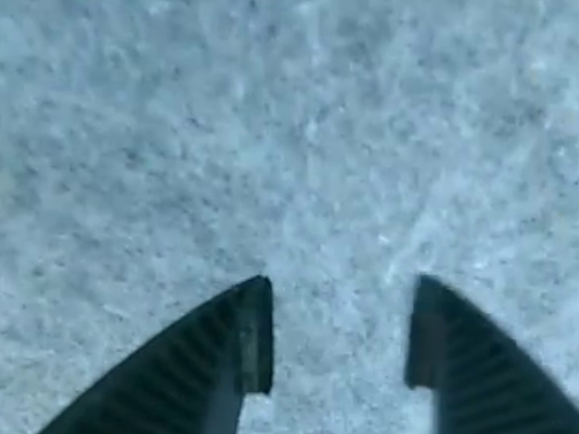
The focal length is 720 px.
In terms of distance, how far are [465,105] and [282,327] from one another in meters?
0.062

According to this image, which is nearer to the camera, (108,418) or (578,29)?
(108,418)

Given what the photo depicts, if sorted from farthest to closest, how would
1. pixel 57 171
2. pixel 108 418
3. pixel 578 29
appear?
pixel 57 171, pixel 578 29, pixel 108 418

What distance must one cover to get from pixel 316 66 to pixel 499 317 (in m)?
0.067

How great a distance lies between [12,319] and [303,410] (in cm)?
6.7

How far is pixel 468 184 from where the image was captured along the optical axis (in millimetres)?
139

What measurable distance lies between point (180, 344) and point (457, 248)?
6.3 centimetres

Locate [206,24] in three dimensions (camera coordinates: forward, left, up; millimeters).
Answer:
(128, 15, 34)

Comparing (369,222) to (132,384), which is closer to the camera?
(132,384)

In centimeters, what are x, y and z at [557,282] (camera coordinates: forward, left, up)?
(14.8, -5.5, -1.3)

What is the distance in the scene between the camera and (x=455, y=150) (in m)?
0.136

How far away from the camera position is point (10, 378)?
17.2cm

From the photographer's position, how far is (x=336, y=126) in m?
0.135

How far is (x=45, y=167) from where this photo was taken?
145 mm

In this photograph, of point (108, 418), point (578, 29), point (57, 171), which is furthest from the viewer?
point (57, 171)

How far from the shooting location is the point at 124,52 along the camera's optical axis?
132 millimetres

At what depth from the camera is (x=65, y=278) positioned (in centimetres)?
15.7

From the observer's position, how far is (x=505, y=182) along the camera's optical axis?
5.44 inches

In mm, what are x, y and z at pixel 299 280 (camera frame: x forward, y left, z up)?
(153, -2, -13)

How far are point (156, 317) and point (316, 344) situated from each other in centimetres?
3.5

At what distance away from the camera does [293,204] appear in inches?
5.67

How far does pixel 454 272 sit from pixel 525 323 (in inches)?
0.80
